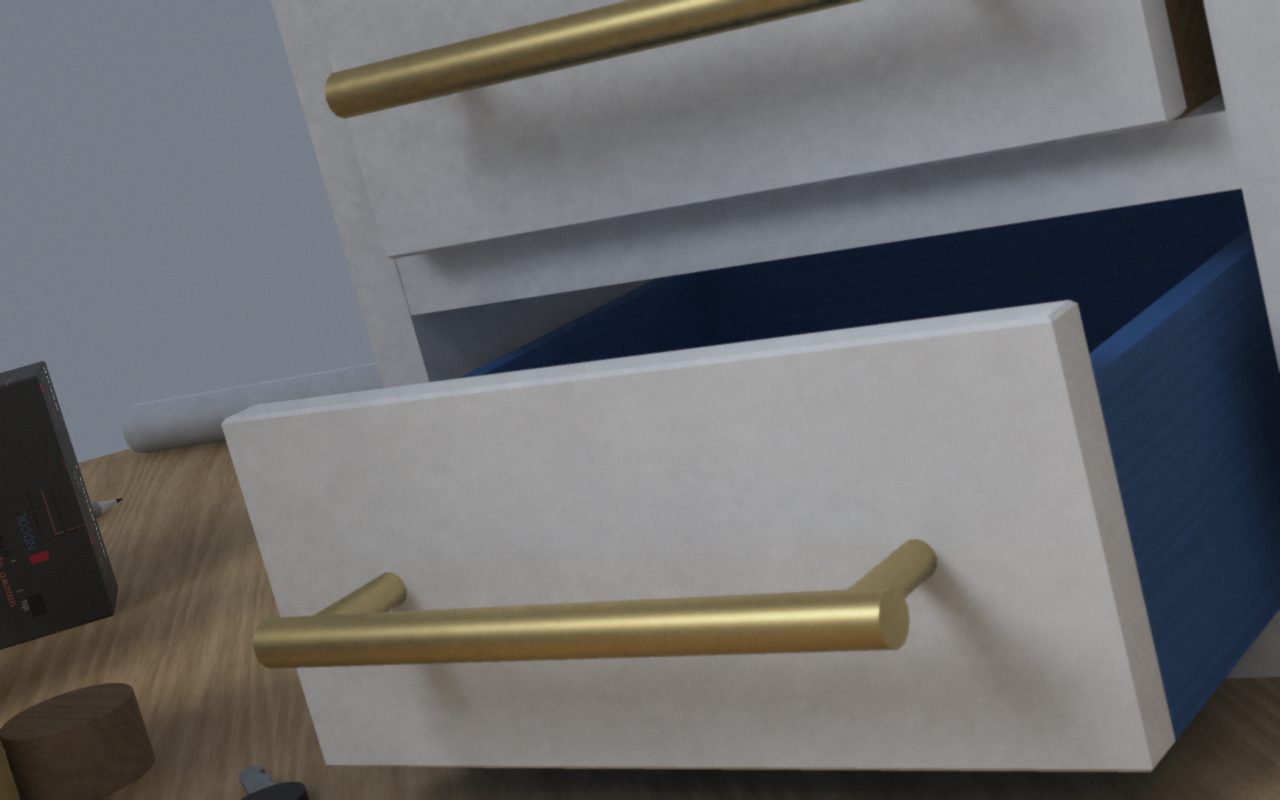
How much greater is the camera distance to the spot at (x=907, y=303) than to the spot at (x=887, y=675)? -> roughly 7.5 inches
What's the distance from my viewpoint to the cylinder at (x=78, y=744)? -> roughly 23.6 inches
Judging from the image, how far is the cylinder at (x=78, y=744) from the spot at (x=887, y=675)? -> roughly 10.4 inches
From where the camera sits, does the spot at (x=313, y=524) lie nearer than the spot at (x=738, y=610)? Answer yes or no. -> no
Find how much deeper the spot at (x=923, y=65) is than the spot at (x=881, y=638) in this image. -> roughly 3.1 inches
what depth is the spot at (x=207, y=668) at -> roughly 27.5 inches
